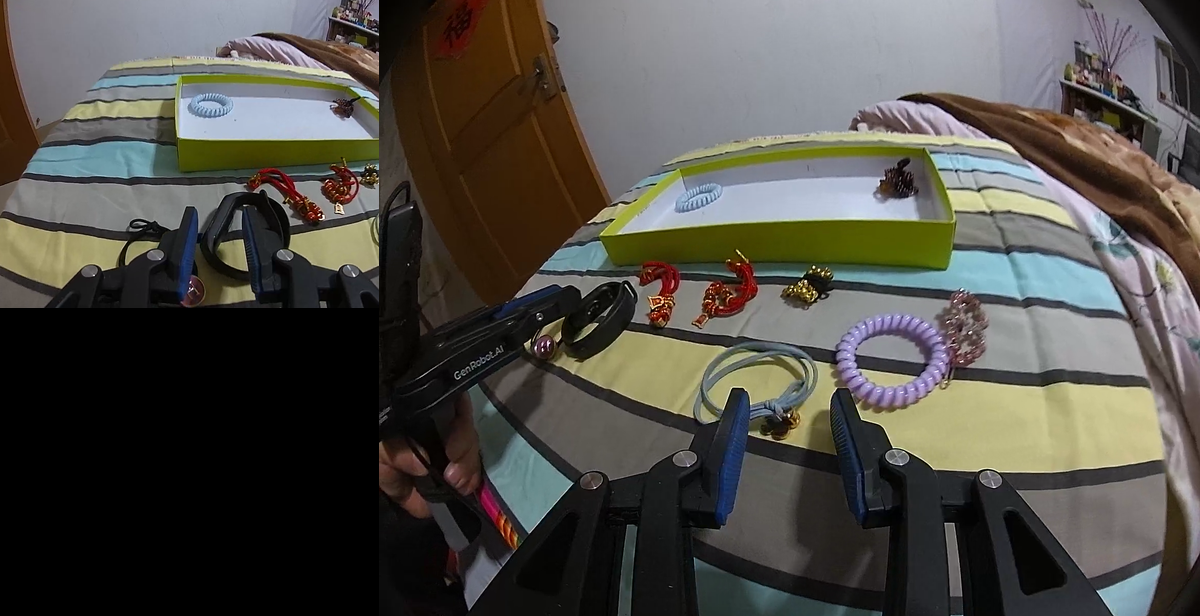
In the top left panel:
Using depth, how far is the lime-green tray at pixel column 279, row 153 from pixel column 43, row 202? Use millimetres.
211 millimetres
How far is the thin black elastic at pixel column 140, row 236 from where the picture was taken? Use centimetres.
14 centimetres
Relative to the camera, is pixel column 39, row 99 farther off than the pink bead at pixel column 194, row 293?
yes
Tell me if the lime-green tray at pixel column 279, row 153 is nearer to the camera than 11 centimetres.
no
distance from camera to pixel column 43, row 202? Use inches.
6 inches
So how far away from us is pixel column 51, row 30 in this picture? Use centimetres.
86 centimetres
